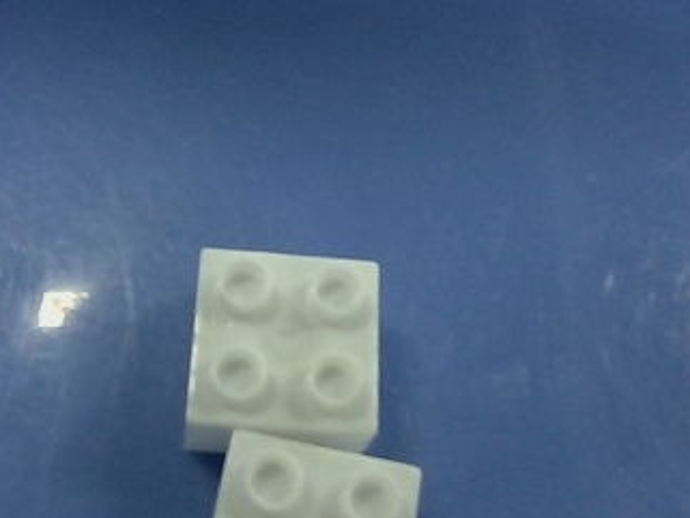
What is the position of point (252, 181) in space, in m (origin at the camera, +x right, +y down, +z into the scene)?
(-0.019, -0.016, 0.207)

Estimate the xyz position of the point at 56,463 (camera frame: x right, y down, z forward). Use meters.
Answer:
(-0.052, 0.037, 0.177)

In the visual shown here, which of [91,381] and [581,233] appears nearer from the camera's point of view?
[91,381]

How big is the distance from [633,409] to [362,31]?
0.330ft

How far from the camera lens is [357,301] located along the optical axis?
176 millimetres

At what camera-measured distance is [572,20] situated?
0.238m

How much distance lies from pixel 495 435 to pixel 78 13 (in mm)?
126

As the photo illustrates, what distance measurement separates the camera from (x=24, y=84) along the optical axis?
20.7 centimetres

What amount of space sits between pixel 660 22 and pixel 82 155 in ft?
0.457

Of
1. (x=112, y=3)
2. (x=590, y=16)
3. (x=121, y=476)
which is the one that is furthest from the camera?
(x=590, y=16)

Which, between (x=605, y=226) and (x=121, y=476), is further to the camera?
(x=605, y=226)

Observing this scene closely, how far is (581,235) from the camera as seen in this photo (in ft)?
0.704

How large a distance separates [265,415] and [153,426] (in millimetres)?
27

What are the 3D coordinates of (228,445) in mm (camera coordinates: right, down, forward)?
(-20, 33, 173)

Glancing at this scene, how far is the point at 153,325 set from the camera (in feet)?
0.625

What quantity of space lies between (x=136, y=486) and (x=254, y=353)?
0.035 meters

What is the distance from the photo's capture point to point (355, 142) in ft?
0.705

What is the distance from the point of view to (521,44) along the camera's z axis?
0.233 meters

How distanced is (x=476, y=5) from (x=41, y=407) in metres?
0.134

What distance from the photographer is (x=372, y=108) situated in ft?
0.719

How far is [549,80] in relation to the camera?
0.755 feet

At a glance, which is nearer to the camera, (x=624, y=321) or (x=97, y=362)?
(x=97, y=362)

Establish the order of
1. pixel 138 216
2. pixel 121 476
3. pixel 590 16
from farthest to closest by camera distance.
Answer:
pixel 590 16
pixel 138 216
pixel 121 476
